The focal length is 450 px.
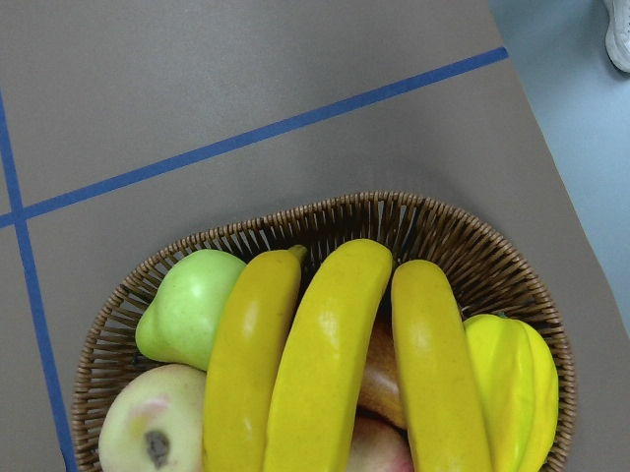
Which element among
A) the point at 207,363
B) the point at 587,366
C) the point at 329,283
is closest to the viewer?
the point at 329,283

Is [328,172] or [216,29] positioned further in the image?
[216,29]

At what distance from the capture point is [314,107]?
0.344 meters

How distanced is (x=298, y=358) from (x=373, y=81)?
0.747ft

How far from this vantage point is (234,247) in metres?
0.299

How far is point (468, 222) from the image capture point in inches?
11.01

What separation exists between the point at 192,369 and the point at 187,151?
165 millimetres

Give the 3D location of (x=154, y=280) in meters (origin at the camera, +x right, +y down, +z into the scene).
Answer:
(-0.107, 0.031, 0.301)

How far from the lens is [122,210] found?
0.346m

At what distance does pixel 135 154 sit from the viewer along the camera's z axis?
0.351 m

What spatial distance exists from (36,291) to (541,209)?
37.7 cm

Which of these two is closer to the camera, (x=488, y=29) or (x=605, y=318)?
(x=605, y=318)

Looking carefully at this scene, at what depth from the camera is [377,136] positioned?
0.337 m

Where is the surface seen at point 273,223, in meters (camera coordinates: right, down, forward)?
(-0.027, -0.007, 0.290)

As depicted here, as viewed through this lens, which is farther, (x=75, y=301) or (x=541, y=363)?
(x=75, y=301)

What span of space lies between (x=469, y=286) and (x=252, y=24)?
25.7cm

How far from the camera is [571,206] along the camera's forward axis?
0.319m

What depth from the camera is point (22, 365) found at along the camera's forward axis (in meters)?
0.337

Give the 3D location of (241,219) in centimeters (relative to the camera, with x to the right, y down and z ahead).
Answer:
(-5.5, -1.1, 33.7)

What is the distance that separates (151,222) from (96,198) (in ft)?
0.159

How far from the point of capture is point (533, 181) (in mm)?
324

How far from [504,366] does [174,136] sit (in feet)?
0.908

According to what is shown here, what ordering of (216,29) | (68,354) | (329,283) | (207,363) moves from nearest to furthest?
(329,283), (207,363), (68,354), (216,29)
